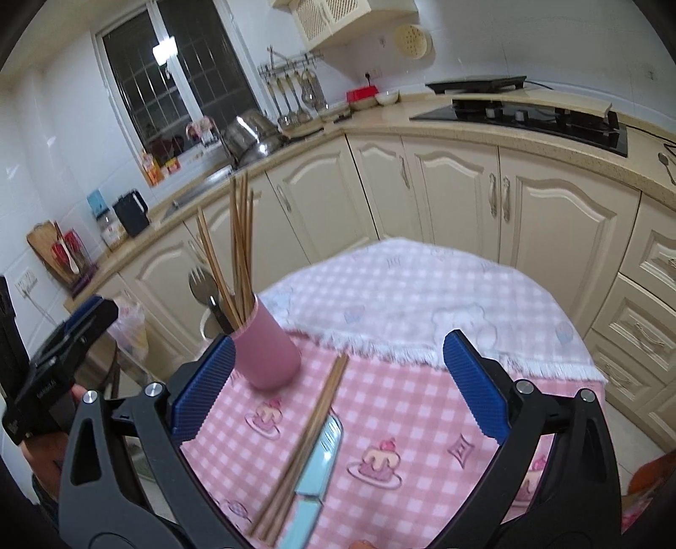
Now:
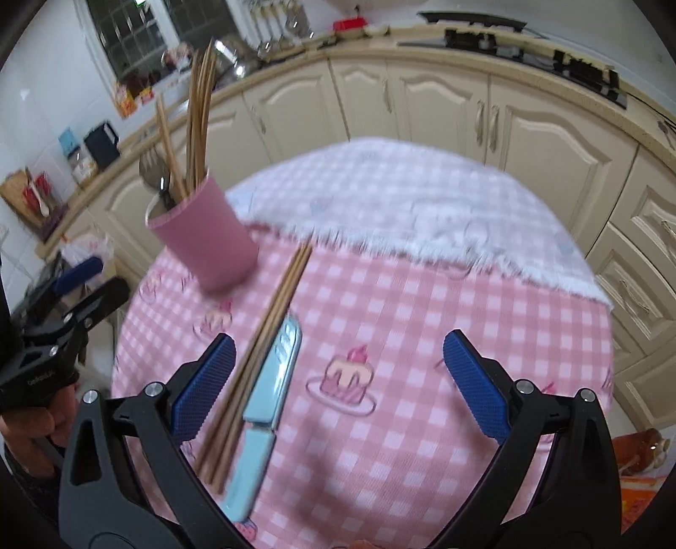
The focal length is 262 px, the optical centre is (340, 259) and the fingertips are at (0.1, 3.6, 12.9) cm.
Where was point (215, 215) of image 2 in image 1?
[266, 336]
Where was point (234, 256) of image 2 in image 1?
[282, 365]
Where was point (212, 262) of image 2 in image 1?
[263, 369]
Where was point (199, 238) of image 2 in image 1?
[254, 355]
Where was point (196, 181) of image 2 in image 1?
[245, 302]
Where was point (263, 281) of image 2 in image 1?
[307, 384]
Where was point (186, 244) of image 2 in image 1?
[241, 358]
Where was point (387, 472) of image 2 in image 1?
[409, 527]
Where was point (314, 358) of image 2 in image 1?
[353, 448]
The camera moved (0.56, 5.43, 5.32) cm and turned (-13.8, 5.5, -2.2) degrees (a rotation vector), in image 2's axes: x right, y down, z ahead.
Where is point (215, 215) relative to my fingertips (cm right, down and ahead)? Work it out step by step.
Same point in image 1: (266, 336)
Lens distortion: too large to triangulate
Depth by eye ≈ 21.6 cm
Right of the camera ≈ -11.4 cm
Down from the camera ≈ -4.0 cm
From the fingertips = (right, down, depth) − fingertips = (-11.4, -4.0, 21.6) − (0.1, 3.6, 12.9) = (-11.5, -7.6, 8.7) cm
Between the fingers? no
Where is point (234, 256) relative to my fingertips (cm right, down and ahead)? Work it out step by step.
Same point in image 1: (282, 365)
Lens distortion: too large to triangulate
Depth by eye ≈ 24.7 cm
Right of the camera ≈ -10.6 cm
Down from the camera ≈ -0.3 cm
From the fingertips = (right, down, depth) − fingertips = (-10.6, -0.3, 24.7) − (0.1, 3.6, 12.9) = (-10.7, -3.9, 11.8) cm
Between the fingers? no
